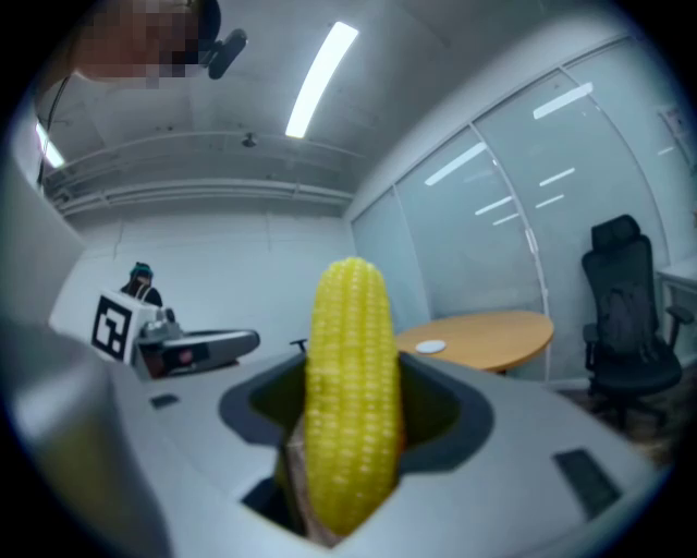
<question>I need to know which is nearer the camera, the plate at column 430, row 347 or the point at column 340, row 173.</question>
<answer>plate at column 430, row 347</answer>
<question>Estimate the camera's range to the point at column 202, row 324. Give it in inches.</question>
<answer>63</answer>
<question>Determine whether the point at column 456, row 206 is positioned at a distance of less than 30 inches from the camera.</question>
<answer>Nope</answer>
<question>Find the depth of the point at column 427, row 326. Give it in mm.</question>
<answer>1268</answer>
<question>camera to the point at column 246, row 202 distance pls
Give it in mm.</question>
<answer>2207</answer>
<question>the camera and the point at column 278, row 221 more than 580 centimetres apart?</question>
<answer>Nope</answer>
